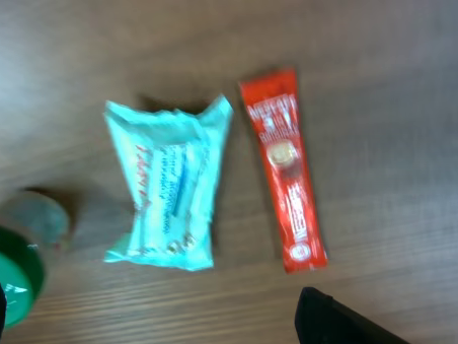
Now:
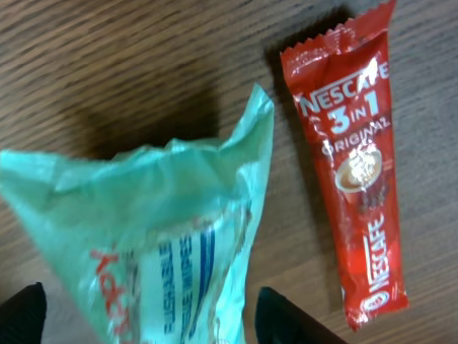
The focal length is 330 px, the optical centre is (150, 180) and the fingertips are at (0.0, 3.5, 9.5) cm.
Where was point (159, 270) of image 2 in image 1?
[161, 159]
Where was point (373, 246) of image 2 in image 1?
[293, 206]
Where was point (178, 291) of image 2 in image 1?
[168, 176]
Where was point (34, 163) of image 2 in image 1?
[120, 109]
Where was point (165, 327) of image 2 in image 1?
[160, 194]
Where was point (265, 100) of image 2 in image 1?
[227, 104]
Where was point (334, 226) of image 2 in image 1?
[271, 189]
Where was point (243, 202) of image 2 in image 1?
[204, 144]
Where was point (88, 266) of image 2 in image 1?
[133, 150]
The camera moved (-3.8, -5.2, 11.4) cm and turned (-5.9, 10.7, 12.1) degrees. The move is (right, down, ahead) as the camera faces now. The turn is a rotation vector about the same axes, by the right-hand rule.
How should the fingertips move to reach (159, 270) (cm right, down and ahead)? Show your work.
Match in image 1: (161, 159)
Lens distortion: small
With the camera's turn undone = (161, 159) rotated by (5.9, -10.7, -12.1) degrees = (91, 129)
Disparity in y = 129 − 270 = -141 px
Pixels from centre = 129 − 180 = -51 px
Depth = (focal length × move down − pixels from centre × move ahead) ÷ disparity = (330 × (-5.2) − (-51) × 11.4) ÷ (-141) = (-1716 − (-581.4)) ÷ (-141) = -1134.6 ÷ (-141) = 8.0 cm
Right of the camera = (x − centre x) × depth ÷ focal length = (159 − 150) × 8.0 ÷ 330 = 0.2 cm
Down from the camera = (y − centre y) × depth ÷ focal length = (270 − 180) × 8.0 ÷ 330 = 2.2 cm
From the fingertips = (right, down, depth) − fingertips = (0.2, 2.2, 8.0) − (0.0, 3.5, 9.5) = (0.2, -1.3, -1.5) cm
Between the fingers? maybe
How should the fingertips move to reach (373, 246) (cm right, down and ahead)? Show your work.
Match in image 1: (293, 206)
Lens distortion: small
With the camera's turn undone = (293, 206) rotated by (5.9, -10.7, -12.1) degrees = (224, 149)
Disparity in x = 224 − 373 = -149 px
Pixels from centre = 224 − 150 = 74 px
Depth = (focal length × move right − pixels from centre × move ahead) ÷ disparity = (330 × (-3.8) − 74 × 11.4) ÷ (-149) = (-1254 − 843.6) ÷ (-149) = -2097.6 ÷ (-149) = 14.1 cm
Right of the camera = (x − centre x) × depth ÷ focal length = (373 − 150) × 14.1 ÷ 330 = 9.5 cm
Down from the camera = (y − centre y) × depth ÷ focal length = (246 − 180) × 14.1 ÷ 330 = 2.8 cm
From the fingertips = (right, down, depth) − fingertips = (9.5, 2.8, 14.1) − (0.0, 3.5, 9.5) = (9.5, -0.7, 4.6) cm
Between the fingers? no
